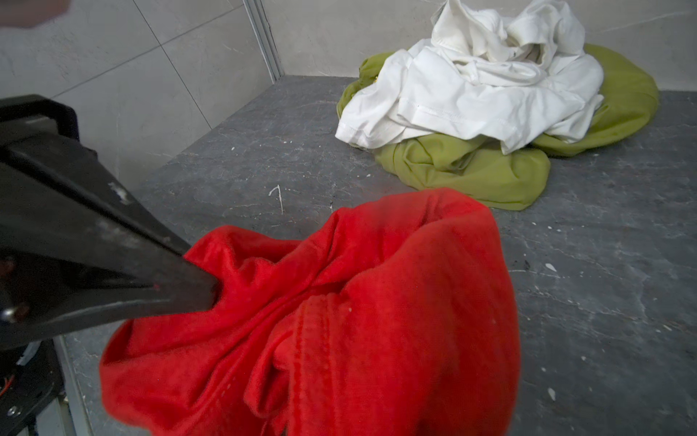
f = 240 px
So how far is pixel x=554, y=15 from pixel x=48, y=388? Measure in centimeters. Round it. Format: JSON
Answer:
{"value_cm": 68}
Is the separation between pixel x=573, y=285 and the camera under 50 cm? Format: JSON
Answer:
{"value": true}
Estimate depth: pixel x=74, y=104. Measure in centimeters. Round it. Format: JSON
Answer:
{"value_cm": 50}
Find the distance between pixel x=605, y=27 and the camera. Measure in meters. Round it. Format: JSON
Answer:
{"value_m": 0.36}
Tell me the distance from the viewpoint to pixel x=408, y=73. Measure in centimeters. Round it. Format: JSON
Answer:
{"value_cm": 29}
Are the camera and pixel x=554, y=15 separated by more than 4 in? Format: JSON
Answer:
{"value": true}
